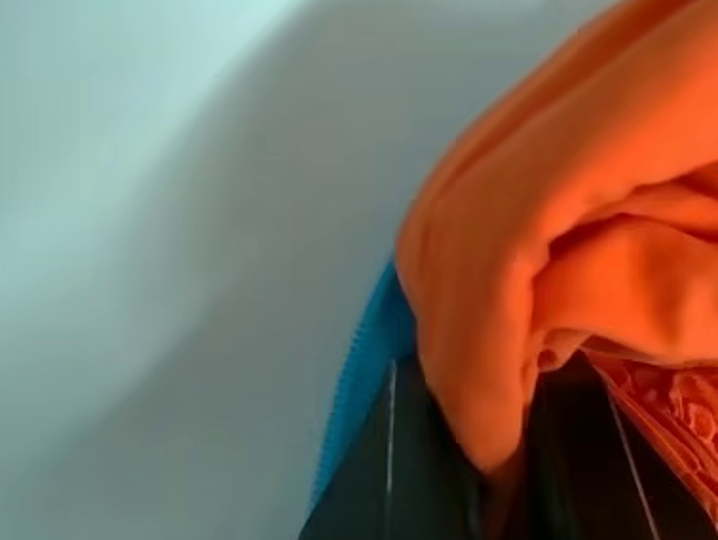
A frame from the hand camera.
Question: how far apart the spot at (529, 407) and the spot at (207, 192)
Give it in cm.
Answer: It comes to 5.2 centimetres.

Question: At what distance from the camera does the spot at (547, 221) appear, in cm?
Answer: Roughly 6.4 centimetres from the viewpoint.

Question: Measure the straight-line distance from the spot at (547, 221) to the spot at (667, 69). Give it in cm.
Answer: ~1.8 centimetres

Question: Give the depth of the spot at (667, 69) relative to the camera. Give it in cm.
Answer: I'd say 6.5 centimetres.

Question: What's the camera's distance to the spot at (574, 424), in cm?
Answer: Its depth is about 6.4 centimetres.

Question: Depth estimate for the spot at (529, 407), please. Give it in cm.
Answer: It's 6.6 centimetres away.

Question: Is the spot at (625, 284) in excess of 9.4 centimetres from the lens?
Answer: Nope

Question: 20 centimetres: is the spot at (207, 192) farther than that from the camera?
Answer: Nope

